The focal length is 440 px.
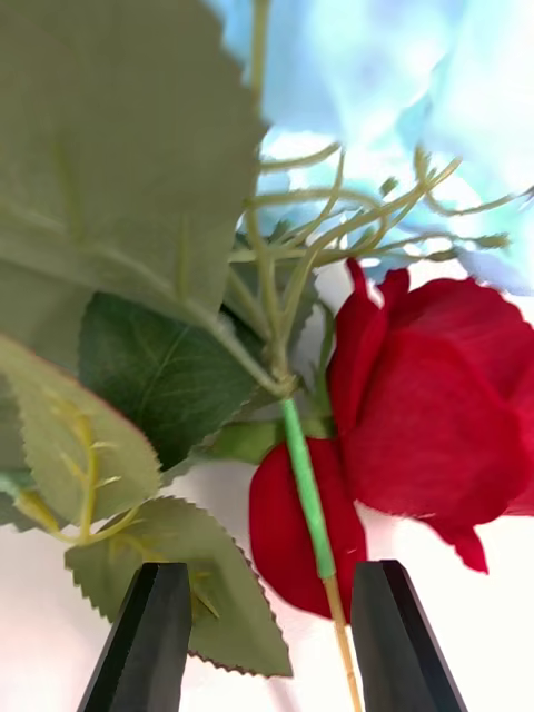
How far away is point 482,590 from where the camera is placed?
152 mm

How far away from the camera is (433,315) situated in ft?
0.38

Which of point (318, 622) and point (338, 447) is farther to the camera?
point (318, 622)

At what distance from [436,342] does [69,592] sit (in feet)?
0.39

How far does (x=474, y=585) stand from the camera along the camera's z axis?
15.2 centimetres

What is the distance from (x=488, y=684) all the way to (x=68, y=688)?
131 millimetres

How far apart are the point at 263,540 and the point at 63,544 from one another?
0.06 meters

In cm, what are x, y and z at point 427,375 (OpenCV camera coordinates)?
(3.9, 0.4, 10.2)

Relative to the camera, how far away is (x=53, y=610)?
12.0cm

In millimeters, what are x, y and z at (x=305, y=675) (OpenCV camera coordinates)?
(13, 96, 131)

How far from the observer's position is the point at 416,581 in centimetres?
14.8

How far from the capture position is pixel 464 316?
0.11 meters

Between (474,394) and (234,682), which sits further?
(234,682)

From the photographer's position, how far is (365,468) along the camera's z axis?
109 millimetres

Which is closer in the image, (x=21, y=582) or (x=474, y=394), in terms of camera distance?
(x=474, y=394)

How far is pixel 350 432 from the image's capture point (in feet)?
0.36
